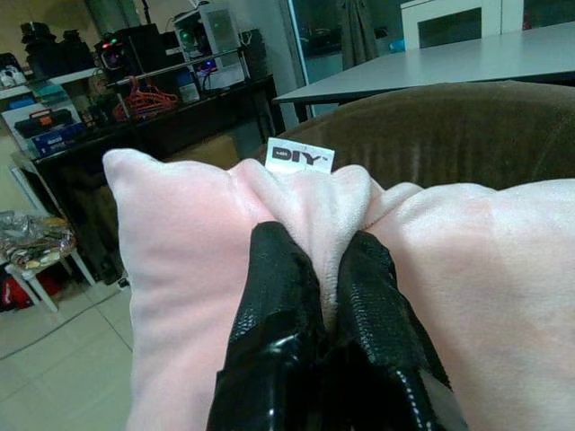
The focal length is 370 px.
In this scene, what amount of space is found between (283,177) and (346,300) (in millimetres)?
66

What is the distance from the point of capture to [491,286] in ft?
0.339

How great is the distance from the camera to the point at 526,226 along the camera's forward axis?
0.365 ft

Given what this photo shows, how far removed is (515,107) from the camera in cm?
61.3

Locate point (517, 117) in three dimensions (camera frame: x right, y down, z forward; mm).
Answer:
(382, -157, 605)

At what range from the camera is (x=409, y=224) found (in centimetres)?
11.2

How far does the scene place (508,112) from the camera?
0.618m

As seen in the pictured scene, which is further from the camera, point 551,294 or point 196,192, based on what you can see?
point 196,192

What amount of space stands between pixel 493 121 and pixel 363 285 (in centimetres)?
68.0

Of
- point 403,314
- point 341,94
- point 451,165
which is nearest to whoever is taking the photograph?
point 403,314

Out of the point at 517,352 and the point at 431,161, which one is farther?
the point at 431,161

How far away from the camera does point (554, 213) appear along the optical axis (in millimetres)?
112

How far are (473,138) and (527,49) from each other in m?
0.445

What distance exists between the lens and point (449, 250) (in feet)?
0.353

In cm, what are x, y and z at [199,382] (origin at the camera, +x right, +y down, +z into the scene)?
(-2.8, 5.4, 11.5)

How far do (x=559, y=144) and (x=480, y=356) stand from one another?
586 mm

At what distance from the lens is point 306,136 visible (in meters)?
0.846

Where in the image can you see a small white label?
(301, 155)
